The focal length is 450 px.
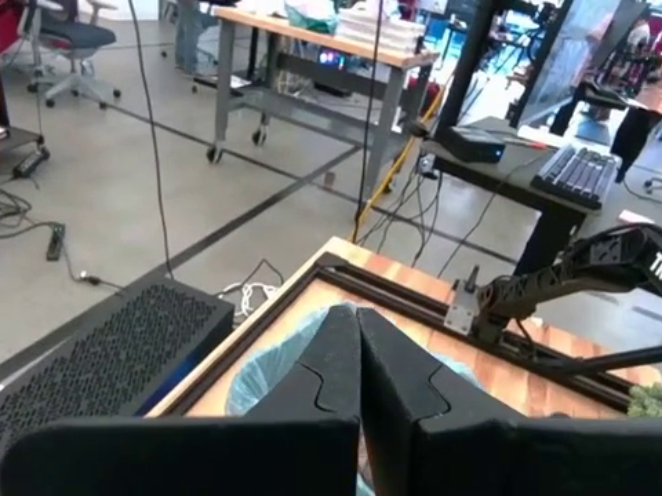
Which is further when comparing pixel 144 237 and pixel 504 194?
pixel 144 237

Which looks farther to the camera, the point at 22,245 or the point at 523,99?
the point at 22,245

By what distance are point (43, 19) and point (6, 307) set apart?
270.2 cm

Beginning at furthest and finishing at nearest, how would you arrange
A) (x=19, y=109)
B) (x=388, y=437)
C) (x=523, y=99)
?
(x=19, y=109) → (x=523, y=99) → (x=388, y=437)

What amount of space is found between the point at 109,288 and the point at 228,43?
1943mm

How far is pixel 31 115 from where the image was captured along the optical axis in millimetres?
3277

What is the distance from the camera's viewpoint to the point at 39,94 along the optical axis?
360.4cm

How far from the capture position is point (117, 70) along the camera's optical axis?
15.061ft

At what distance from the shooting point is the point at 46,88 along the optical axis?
11.971ft

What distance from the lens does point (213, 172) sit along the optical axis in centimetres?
314.3

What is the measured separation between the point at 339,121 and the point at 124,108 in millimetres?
1953

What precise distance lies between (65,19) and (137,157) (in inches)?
55.82

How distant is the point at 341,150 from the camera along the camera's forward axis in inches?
155.76

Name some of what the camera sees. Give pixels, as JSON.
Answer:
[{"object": "bag", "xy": [271, 379]}]

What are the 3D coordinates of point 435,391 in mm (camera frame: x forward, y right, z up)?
(65, 15, -21)

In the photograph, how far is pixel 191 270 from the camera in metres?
2.156

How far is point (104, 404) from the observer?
2.730 feet

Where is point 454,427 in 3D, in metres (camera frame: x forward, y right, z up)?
(0.052, 0.014, -0.021)
